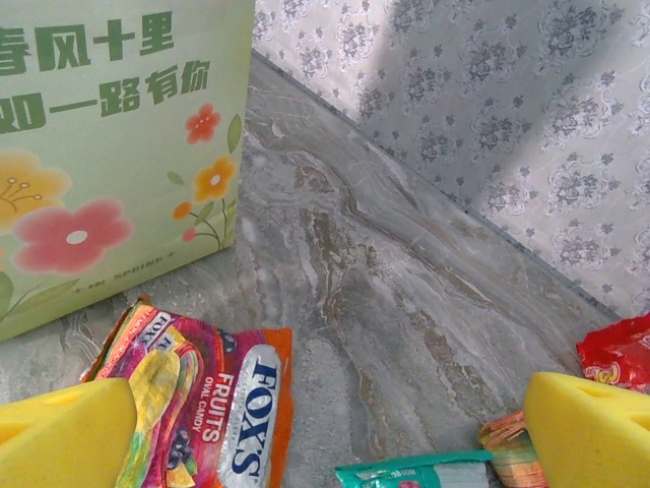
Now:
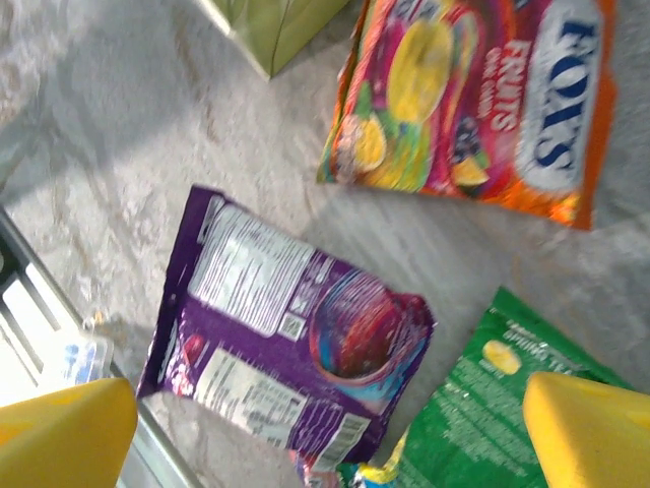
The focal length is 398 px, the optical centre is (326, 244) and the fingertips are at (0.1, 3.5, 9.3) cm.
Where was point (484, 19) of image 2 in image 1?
[203, 357]
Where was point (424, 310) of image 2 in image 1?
out of view
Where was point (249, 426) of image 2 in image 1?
out of view
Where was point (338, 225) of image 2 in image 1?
out of view
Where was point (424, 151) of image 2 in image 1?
[143, 457]
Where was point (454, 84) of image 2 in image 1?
[176, 402]
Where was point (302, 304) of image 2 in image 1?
out of view
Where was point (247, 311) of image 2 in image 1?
out of view
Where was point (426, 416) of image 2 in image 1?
out of view
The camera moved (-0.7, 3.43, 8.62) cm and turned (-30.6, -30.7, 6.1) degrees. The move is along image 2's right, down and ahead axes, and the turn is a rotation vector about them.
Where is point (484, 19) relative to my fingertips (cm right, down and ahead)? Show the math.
Same point in image 1: (203, 357)
Lens distortion: small
With the camera's turn undone = (203, 357) rotated by (30.6, 30.7, -6.1) degrees = (428, 135)
Parallax in y = 135 - 19 = 116 px
Pixels from centre = 135 - 244 = -109 px
Depth = (focal length · move down - pixels from centre · move ahead) / parallax = (398 · 3.43 - (-109) · 8.62) / 116 = (1365.14 - (-939.58)) / 116 = 2304.72 / 116 = 19.9 cm
Right of the camera ≈ 8.0 cm
Down from the camera ≈ -11.4 cm
Offset = (right, down, depth) - fingertips = (8.0, -11.4, 19.9) - (0.1, 3.5, 9.3) = (7.9, -14.9, 10.6) cm
Would closing now pinch that exact spot? no
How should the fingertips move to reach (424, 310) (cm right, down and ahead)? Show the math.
Same point in image 1: out of view, so can't triangulate
Estimated depth ≈ 21.5 cm
Right of the camera = (x - centre x) · depth / focal length = (424 - 326) · 21.5 / 398 = 5.3 cm
Down from the camera = (y - centre y) · depth / focal length = (310 - 244) · 21.5 / 398 = 3.6 cm
Offset = (right, down, depth) - fingertips = (5.3, 3.6, 21.5) - (0.1, 3.5, 9.3) = (5.2, 0.1, 12.2) cm
Would closing now pinch that exact spot? no
